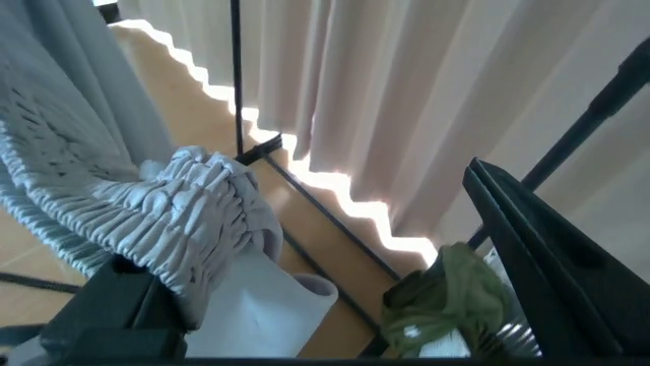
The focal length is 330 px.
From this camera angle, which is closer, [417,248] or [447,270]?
[447,270]

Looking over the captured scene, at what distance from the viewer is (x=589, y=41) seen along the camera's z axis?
1.692 ft

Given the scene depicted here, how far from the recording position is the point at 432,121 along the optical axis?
2.600 ft

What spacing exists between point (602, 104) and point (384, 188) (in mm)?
683

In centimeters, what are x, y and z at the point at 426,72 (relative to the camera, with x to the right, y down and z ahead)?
(21.7, -23.9, 70.1)

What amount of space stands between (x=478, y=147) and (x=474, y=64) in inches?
7.29

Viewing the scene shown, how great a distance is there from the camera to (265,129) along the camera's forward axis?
118.5 cm

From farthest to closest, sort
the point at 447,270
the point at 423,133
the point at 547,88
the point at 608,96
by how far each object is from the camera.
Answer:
the point at 423,133 → the point at 547,88 → the point at 447,270 → the point at 608,96

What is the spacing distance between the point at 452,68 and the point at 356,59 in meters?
0.230

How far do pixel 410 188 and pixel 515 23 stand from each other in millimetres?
503

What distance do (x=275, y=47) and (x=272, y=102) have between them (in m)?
0.198

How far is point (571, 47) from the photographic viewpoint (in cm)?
53.4

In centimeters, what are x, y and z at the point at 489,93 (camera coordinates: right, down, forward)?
(33.2, -18.6, 66.2)

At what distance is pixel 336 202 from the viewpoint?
42.21 inches

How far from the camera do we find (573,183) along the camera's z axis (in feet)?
2.166

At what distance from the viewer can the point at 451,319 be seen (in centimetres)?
45.3

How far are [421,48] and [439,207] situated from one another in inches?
17.55

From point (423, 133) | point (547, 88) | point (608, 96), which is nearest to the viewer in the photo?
point (608, 96)

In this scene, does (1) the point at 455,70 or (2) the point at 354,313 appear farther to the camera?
(2) the point at 354,313

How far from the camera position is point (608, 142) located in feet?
1.901

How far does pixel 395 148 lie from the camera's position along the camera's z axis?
34.94 inches

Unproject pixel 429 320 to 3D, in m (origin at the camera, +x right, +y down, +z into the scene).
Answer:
(0.154, 0.197, 0.483)

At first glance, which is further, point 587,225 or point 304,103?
point 304,103
